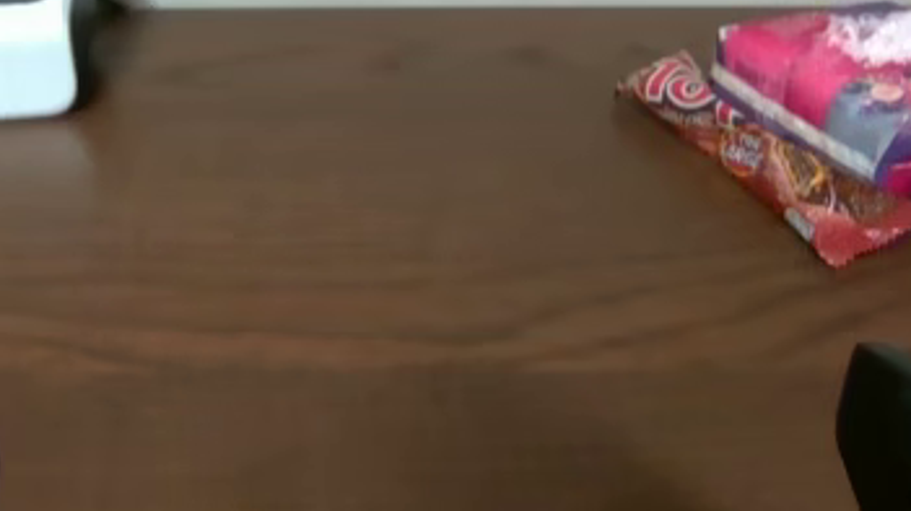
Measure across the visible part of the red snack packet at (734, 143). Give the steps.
True size ≈ 16.0 cm
Edge pixels: (631, 77), (888, 243)
Size in pixels = √((888 - 631)² + (243 - 77)²) = 306 px
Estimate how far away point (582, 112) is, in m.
0.49
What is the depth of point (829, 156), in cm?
40.0
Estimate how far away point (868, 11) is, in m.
0.45
